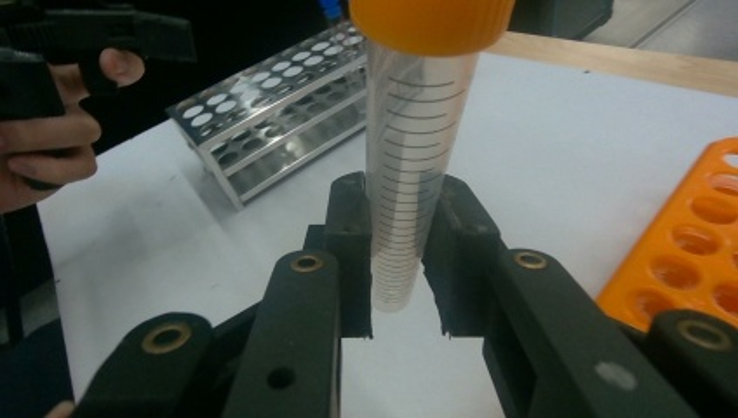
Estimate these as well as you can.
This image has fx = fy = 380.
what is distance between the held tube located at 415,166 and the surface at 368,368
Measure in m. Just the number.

0.171

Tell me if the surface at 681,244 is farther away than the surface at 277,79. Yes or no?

no

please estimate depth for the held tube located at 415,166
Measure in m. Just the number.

0.072

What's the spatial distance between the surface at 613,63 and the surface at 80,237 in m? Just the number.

0.581

